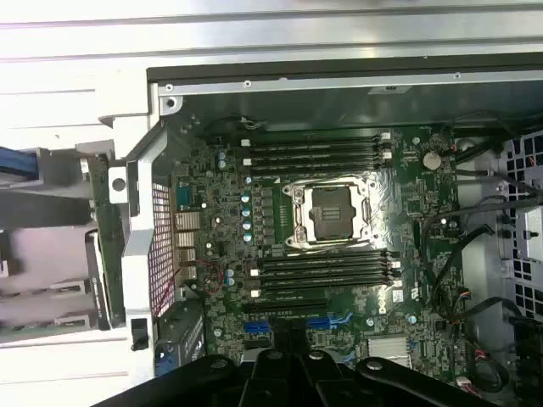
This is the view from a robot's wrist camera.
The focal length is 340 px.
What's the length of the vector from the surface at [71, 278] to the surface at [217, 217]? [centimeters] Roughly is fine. Around 17 centimeters.
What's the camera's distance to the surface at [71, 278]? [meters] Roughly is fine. Around 0.35 meters.
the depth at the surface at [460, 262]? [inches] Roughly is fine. Around 14 inches.
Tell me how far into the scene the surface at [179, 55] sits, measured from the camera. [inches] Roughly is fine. Around 15 inches.
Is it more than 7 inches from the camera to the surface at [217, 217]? Yes.
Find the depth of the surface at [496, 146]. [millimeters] Around 377 millimeters.
